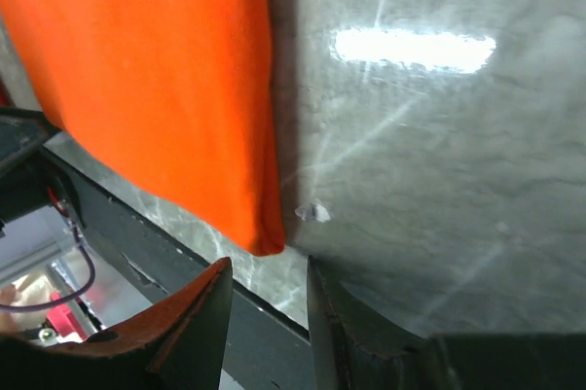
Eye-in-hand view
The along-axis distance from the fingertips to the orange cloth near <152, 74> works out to 5.1 centimetres.
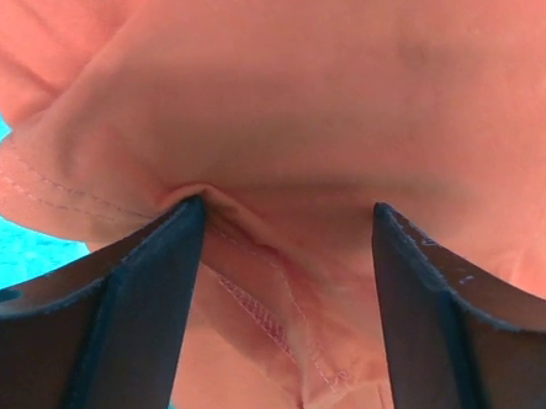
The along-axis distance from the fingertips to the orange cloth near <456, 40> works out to 4.1 centimetres.
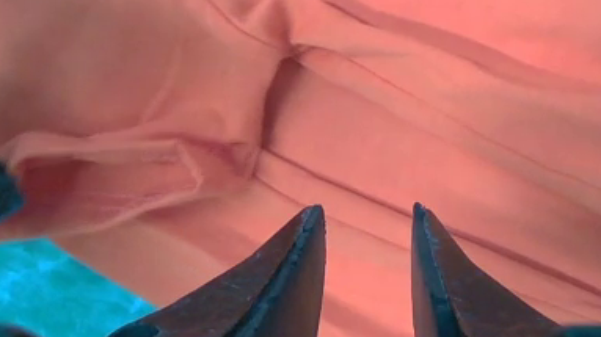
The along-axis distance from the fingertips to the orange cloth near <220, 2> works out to 9.6 centimetres.
